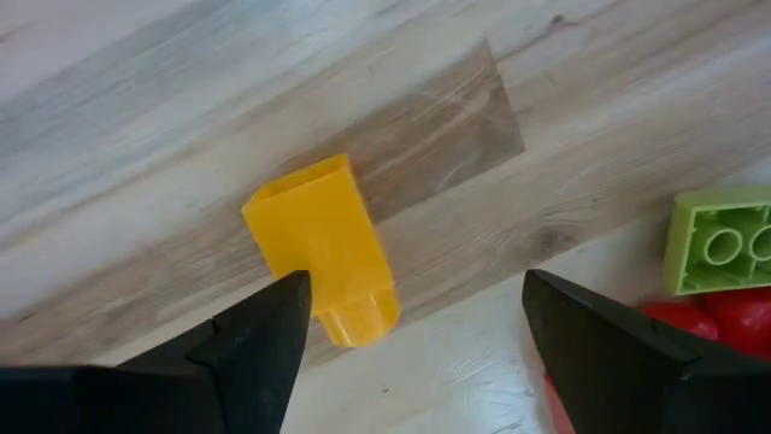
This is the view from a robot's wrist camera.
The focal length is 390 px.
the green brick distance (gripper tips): 4.3 inches
